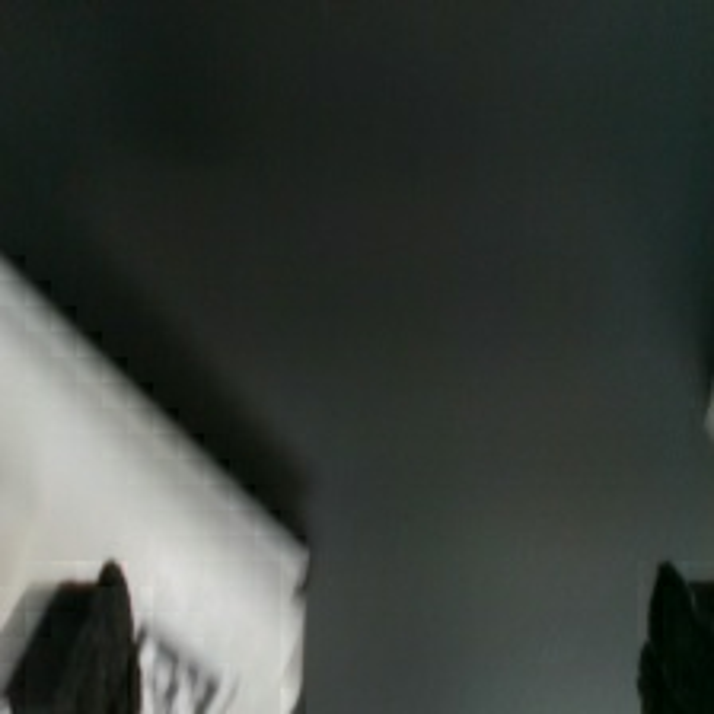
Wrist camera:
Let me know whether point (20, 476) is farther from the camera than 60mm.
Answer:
yep
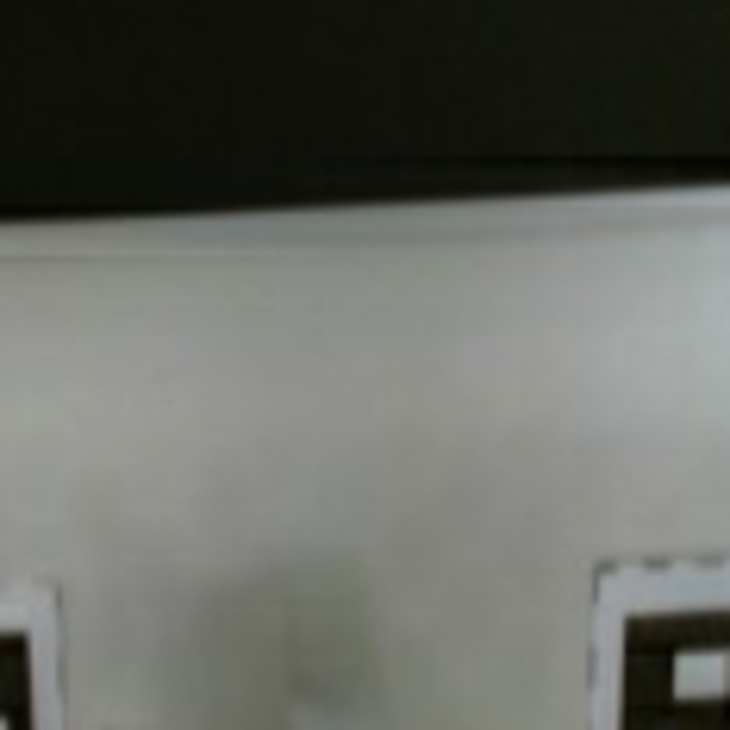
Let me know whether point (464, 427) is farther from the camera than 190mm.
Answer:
nope
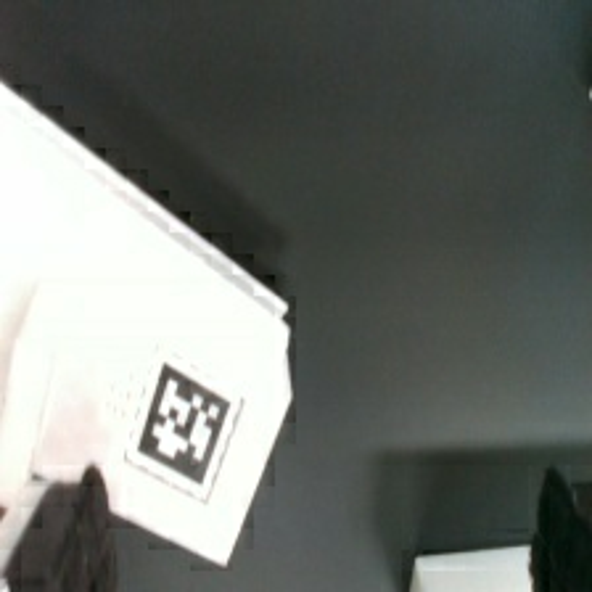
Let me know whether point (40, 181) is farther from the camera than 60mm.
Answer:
yep
